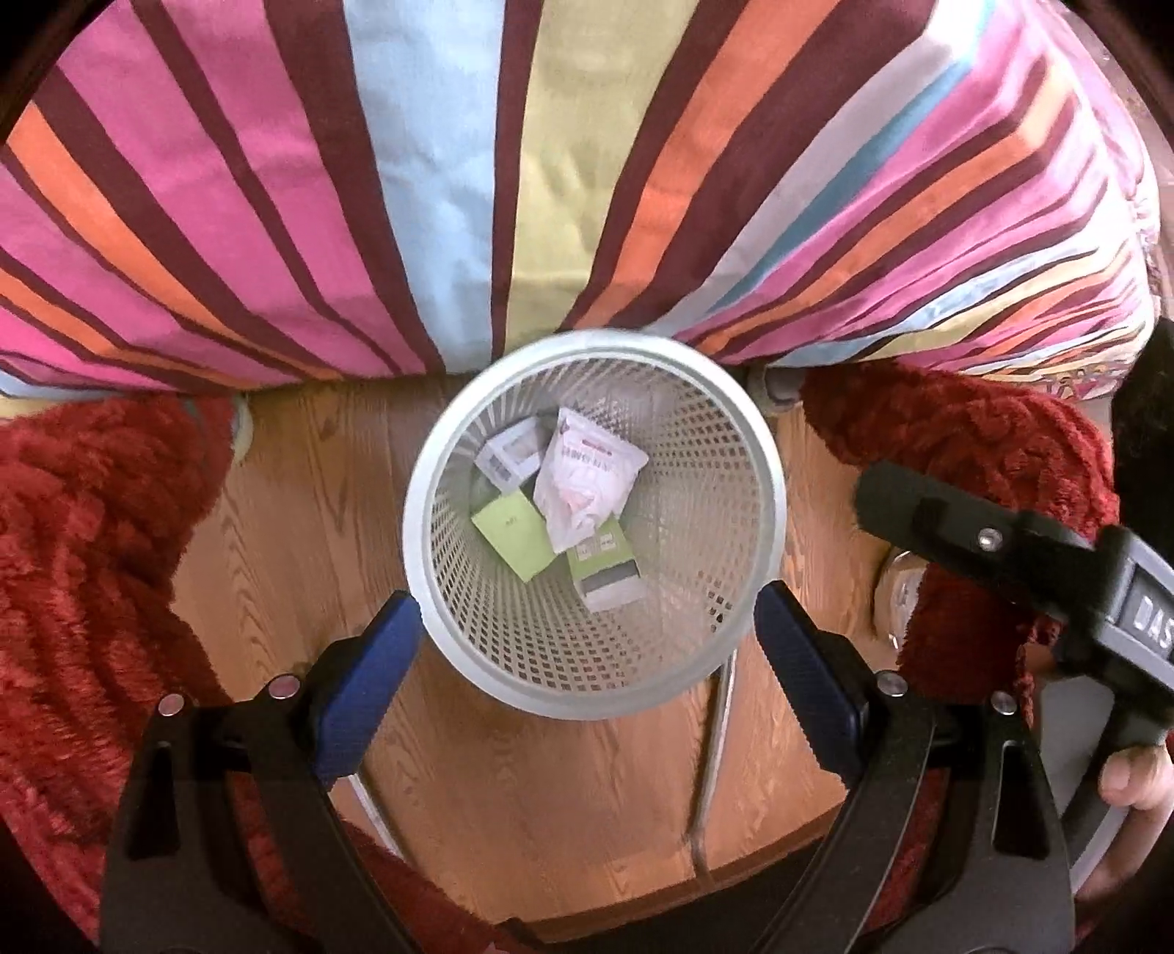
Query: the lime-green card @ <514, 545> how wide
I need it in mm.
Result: Approximately 54 mm
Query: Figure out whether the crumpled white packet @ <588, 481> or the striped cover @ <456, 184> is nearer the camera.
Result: The striped cover
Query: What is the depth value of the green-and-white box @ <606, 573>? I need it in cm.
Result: Approximately 37.6 cm
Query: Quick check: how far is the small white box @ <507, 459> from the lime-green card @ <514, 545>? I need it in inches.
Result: Approximately 3.2 in
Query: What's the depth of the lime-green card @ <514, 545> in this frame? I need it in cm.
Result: Approximately 40.9 cm
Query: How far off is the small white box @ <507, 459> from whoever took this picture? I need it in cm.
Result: Approximately 38.8 cm
